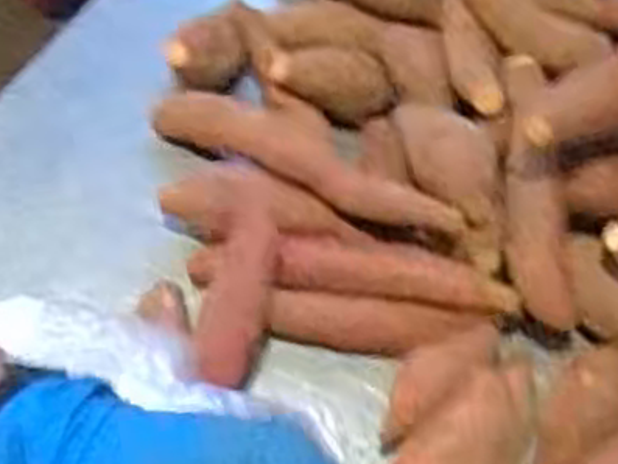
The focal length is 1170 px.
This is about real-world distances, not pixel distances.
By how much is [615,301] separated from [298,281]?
0.169 m

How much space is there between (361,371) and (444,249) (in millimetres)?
79

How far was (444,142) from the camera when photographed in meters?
0.632

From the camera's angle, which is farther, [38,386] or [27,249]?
[27,249]

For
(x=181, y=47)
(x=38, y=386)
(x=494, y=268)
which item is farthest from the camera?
(x=181, y=47)

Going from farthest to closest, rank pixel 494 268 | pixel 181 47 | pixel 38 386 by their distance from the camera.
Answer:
pixel 181 47
pixel 494 268
pixel 38 386

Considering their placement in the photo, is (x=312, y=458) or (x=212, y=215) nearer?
(x=312, y=458)

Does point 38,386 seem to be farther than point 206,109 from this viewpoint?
No

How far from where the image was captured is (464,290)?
616 mm

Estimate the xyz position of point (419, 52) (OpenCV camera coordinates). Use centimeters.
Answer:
(6.5, -10.5, 69.2)

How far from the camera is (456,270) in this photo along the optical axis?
2.023 feet

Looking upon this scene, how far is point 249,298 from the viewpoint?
0.633m

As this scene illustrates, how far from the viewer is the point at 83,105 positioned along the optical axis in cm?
70.5

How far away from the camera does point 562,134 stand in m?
0.600

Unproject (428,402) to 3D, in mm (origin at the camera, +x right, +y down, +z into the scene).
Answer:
(60, 86, 584)

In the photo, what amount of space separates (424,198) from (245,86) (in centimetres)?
14.2

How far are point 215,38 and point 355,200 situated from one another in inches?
5.23

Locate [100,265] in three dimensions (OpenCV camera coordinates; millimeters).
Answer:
(-114, 18, 641)

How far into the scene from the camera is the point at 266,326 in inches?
25.02

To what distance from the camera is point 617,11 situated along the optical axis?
63.2cm

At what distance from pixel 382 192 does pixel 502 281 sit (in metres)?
0.080

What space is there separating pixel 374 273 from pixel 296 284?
0.140 ft

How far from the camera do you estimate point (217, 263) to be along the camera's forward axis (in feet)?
2.086
